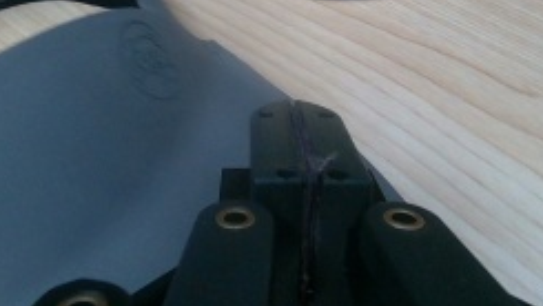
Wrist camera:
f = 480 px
Of the surface at <444, 92> and the surface at <419, 242>, the lower depth value goes to the surface at <419, 242>.
The depth of the surface at <366, 65> is 0.19 m.
The surface at <364, 18> appears at a camera distance of 0.20 m.
Between the surface at <382, 47> and the surface at <309, 262>, the object deeper in the scene is the surface at <382, 47>.
The z-distance from the camera to the surface at <388, 276> is 0.07 m.
